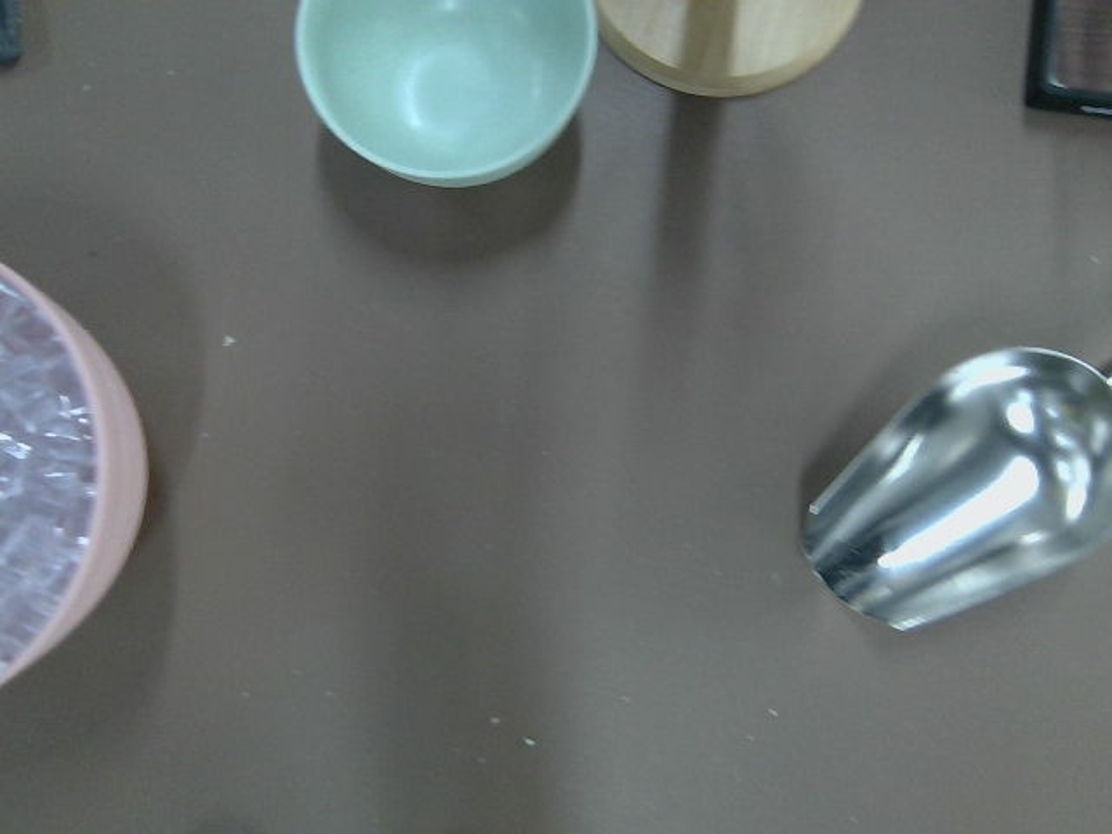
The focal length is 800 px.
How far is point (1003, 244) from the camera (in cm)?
39.7
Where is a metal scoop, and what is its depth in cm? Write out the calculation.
Location: (979, 494)
Edges: (922, 399), (1016, 587)
Apparent size = √((1016 - 922)² + (587 - 399)²) = 210 px
Actual size ≈ 9.4 cm
Distance from the camera = focal length × actual size / apparent size = 800 × 9.4 / 210 = 35.8 cm
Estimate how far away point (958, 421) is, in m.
0.364
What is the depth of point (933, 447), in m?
0.366
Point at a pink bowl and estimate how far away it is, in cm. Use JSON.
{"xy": [117, 433], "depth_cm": 33.2}
